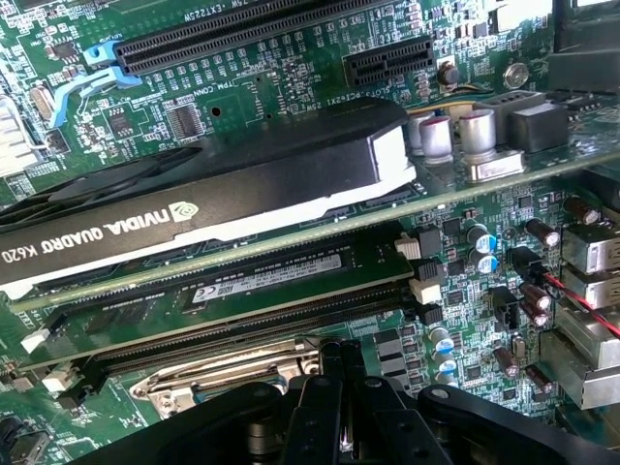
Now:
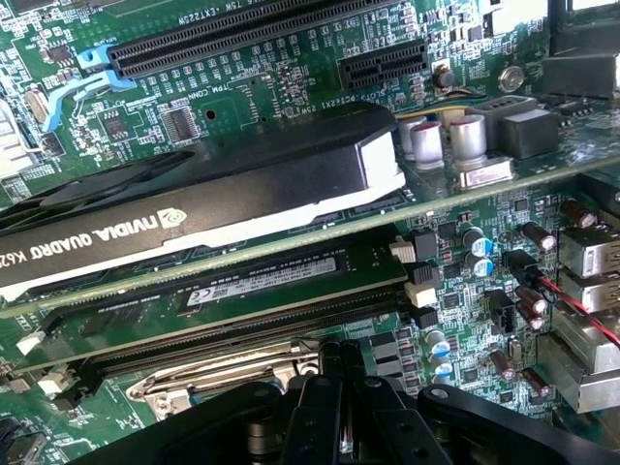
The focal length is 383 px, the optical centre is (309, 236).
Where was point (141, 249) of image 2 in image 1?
[152, 243]
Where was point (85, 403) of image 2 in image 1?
[89, 401]
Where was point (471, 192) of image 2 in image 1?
[482, 185]
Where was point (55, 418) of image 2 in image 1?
[58, 417]
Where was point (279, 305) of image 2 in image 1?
[285, 302]
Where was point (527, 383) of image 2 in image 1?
[530, 380]
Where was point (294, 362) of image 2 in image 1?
[298, 360]
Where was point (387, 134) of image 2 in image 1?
[399, 127]
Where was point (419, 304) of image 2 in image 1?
[424, 301]
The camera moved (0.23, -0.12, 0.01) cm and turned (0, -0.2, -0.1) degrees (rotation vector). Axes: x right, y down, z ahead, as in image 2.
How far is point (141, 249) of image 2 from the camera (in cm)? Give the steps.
Match in image 1: (152, 243)
Lens distortion: small
Corrected for the turn = (152, 243) rotated by (0, 0.2, 0.1) degrees = (154, 243)
Parallax in x = 154 - 141 = 13 px
Pixels from centre = 154 - 309 = -155 px
Depth = (focal length * move right - pixels from centre * move ahead) / parallax = (383 * 0.23 - (-155) * 0.01) / 13 = (88.09 - (-1.55)) / 13 = 89.64 / 13 = 6.9 cm
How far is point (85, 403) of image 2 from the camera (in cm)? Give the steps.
Match in image 1: (89, 401)
Lens distortion: small
Corrected for the turn = (89, 401) rotated by (0, 0.2, 0.1) degrees = (90, 400)
Parallax in x = 90 - 85 = 5 px, too small to triangulate
Depth by eye ≈ 17.9 cm
